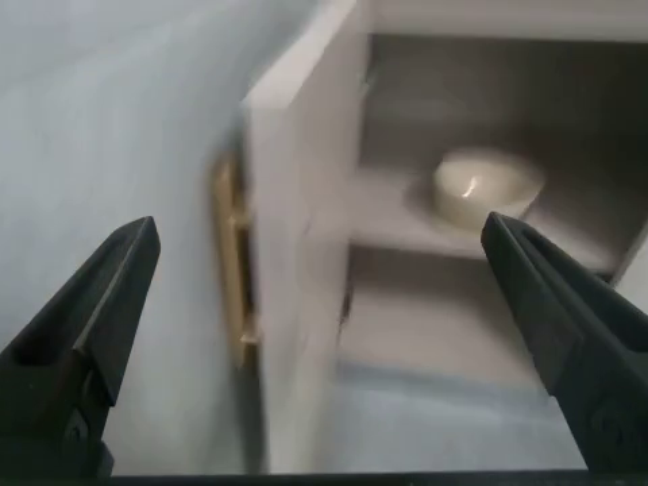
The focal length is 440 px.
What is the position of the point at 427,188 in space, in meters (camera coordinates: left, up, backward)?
(-0.189, 0.101, -0.837)

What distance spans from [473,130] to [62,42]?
99.5cm

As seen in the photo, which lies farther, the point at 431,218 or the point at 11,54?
the point at 431,218

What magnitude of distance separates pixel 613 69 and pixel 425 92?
0.367 metres

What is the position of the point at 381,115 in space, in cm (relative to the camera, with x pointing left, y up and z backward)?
(-13.7, 31.1, -109.7)

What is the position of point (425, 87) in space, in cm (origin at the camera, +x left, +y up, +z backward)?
(-23.2, 35.9, -104.3)

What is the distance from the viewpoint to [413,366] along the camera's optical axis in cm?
88.1

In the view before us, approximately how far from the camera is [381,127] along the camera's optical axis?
41.26 inches

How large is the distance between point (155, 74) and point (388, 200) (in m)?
0.633

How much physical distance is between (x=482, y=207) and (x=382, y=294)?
40.4 cm

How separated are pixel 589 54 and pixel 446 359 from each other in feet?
2.227

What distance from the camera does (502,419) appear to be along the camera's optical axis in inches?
36.62

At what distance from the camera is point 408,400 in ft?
3.150

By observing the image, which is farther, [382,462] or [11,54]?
[382,462]

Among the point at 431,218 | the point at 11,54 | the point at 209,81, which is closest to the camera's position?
the point at 11,54

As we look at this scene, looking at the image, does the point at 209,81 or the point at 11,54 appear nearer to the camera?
the point at 11,54

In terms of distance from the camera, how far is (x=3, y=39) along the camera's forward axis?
0.122 meters

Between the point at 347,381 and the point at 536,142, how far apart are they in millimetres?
660

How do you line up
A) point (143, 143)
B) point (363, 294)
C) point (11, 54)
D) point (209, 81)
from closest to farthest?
point (11, 54) < point (143, 143) < point (209, 81) < point (363, 294)

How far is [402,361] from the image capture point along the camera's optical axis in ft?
2.917

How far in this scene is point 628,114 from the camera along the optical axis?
0.993 metres

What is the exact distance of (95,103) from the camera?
0.538ft

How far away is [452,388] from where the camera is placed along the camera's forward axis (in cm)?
94.9
